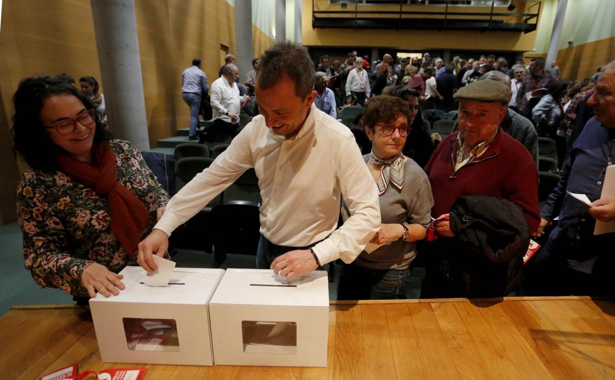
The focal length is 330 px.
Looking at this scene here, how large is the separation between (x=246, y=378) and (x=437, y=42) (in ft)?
53.6

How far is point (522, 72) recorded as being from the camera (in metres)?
6.08

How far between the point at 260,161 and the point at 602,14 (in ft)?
51.7

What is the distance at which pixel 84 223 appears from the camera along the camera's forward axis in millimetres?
1251

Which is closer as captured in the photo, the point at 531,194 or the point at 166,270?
the point at 166,270

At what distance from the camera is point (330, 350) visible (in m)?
1.12

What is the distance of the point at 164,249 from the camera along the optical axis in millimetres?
1148

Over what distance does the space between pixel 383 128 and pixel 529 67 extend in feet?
19.0

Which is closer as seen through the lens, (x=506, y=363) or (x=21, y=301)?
(x=506, y=363)

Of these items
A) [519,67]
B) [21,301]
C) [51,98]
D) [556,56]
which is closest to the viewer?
[51,98]

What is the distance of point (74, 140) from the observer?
1.22m

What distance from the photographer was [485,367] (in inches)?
41.9

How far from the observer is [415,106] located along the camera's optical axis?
2488mm

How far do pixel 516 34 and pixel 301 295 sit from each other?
1737 centimetres

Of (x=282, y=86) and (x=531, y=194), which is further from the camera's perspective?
(x=531, y=194)

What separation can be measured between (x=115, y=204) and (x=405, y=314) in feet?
3.93

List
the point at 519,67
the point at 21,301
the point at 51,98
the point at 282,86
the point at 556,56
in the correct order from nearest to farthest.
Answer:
1. the point at 282,86
2. the point at 51,98
3. the point at 21,301
4. the point at 519,67
5. the point at 556,56

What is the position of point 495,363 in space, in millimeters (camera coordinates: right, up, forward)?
(607, -561, 1082)

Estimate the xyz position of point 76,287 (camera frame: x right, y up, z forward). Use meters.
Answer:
(-0.79, -0.33, 1.14)

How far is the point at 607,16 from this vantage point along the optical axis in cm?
1127

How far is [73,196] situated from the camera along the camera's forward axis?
1.24 m

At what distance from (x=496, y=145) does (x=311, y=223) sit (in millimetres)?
834

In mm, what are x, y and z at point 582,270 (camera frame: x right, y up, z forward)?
(1295, -382, 1579)
